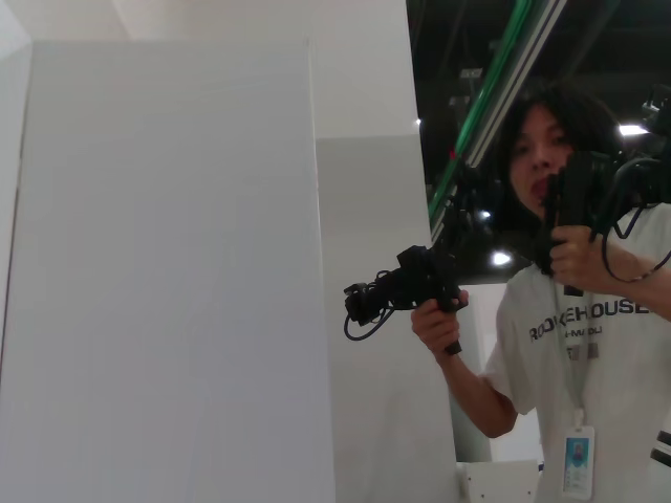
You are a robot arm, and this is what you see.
[request] Depth of the person near 571,315 from the viewer in metres? Just the number.
[reply] 1.04
[request] Depth to the spot at pixel 474,20, please. I need it in metres. Just the number.
[reply] 5.14
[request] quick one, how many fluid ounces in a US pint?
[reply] 16 fluid ounces
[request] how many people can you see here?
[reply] There is one person in view.
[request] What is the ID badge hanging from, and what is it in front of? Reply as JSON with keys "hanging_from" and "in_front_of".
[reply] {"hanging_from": "lanyard", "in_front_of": "white T-shirt"}
[request] Quick sanity check: the spot at pixel 337,59 more than 1.4 m out from the camera? (Y/N)
[reply] Y
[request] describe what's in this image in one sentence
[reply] A person with dark hair and a white printed T-shirt holds up black handheld devices with cables, beside a large plain white panel.
